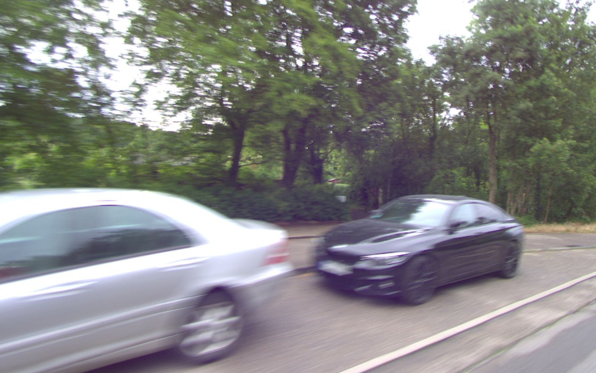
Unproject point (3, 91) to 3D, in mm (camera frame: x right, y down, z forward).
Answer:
(-8104, -2523, 11523)

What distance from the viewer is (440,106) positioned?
72.2 ft

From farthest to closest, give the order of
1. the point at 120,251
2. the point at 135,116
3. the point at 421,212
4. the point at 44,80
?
1. the point at 135,116
2. the point at 44,80
3. the point at 421,212
4. the point at 120,251

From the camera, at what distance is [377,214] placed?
276 inches

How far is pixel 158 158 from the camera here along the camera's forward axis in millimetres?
17591

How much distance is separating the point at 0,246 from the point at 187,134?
15.1 m

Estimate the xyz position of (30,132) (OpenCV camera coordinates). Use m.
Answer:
(-8.52, -1.66, 13.33)

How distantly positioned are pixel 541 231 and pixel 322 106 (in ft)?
29.2

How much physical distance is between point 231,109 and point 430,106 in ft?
38.8

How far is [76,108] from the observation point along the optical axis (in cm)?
1297

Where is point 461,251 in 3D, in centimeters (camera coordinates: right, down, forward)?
(240, 92, 586)

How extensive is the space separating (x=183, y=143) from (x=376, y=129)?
26.7ft

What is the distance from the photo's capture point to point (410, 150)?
25260 millimetres

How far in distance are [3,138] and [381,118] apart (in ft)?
47.6

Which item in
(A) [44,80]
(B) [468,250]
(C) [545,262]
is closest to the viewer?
(B) [468,250]

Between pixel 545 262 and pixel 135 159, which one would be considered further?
pixel 135 159

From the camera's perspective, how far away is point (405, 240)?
17.6 ft

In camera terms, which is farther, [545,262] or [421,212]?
[545,262]

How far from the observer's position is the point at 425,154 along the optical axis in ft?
82.2

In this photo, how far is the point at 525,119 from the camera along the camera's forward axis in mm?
15277

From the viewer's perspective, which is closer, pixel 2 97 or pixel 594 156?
pixel 2 97

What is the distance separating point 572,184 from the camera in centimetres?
1820

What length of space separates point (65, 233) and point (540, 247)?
34.9 feet
